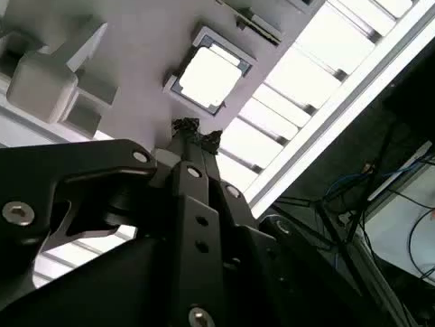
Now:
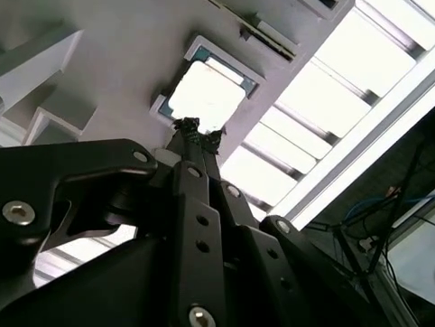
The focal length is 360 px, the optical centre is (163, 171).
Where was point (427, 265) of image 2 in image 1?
[400, 235]
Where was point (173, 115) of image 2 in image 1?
[183, 92]
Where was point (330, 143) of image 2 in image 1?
[309, 113]
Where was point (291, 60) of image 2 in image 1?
[277, 45]
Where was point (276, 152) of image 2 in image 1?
[266, 122]
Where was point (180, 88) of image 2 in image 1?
[189, 69]
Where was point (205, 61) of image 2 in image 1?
[209, 47]
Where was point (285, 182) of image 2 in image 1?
[274, 146]
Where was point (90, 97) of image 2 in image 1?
[113, 78]
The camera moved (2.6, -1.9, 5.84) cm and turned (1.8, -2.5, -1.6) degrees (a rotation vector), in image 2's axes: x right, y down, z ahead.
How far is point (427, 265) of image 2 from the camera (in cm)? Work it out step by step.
Same point in image 1: (400, 235)
Lens distortion: small
With the camera's turn undone = (400, 235) rotated by (-1.8, 2.5, 1.6) degrees = (423, 256)
Disparity in y = 256 - 265 = -9 px, too small to triangulate
Depth ≈ 124.8 cm
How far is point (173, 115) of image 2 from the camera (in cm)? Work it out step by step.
Same point in image 1: (183, 92)
Lens distortion: small
With the camera's turn undone = (183, 92) rotated by (-1.8, 2.5, 1.6) degrees = (201, 104)
Disparity in x = 201 - 173 = 28 px
Pixels from centre = 201 - 163 = 38 px
Depth = (focal length · move right - pixels from centre · move ahead) / disparity = (360 · 2.6 - 38 · 5.84) / 28 = (936 - 221.92) / 28 = 714.08 / 28 = 25.5 cm
